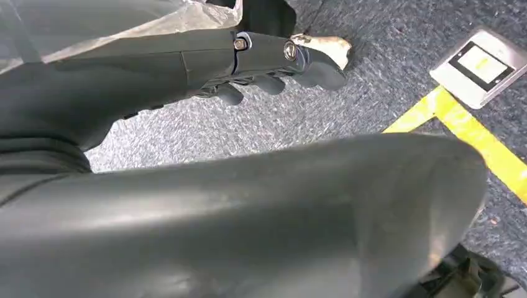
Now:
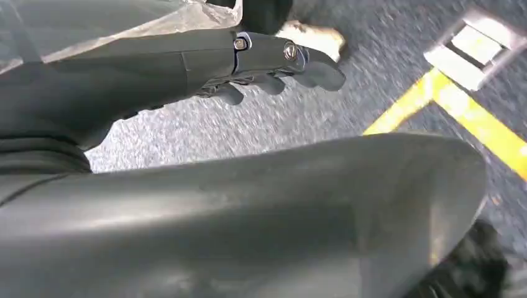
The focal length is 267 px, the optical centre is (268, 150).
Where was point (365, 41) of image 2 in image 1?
[370, 54]
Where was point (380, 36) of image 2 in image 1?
[385, 50]
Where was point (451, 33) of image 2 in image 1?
[458, 53]
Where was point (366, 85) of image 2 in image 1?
[370, 97]
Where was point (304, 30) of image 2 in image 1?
[308, 39]
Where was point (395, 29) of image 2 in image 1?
[401, 43]
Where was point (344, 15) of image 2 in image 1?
[351, 26]
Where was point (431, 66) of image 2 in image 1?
[436, 84]
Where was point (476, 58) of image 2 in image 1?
[481, 77]
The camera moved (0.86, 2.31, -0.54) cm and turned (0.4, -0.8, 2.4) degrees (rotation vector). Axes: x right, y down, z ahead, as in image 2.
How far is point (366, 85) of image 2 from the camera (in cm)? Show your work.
Same point in image 1: (370, 97)
Lens distortion: small
With the camera's turn undone = (370, 97) rotated by (-0.4, 0.8, -2.4) degrees = (372, 94)
Disparity in y = 94 - 85 = 9 px, too small to triangulate
Depth by eye: about 58.0 cm
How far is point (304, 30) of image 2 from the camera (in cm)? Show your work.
Same point in image 1: (308, 39)
Lens distortion: small
With the camera's turn undone = (308, 39) rotated by (-0.4, 0.8, -2.4) degrees = (307, 39)
Disparity in y = 39 - 30 = 9 px, too small to triangulate
Depth by eye: about 60.4 cm
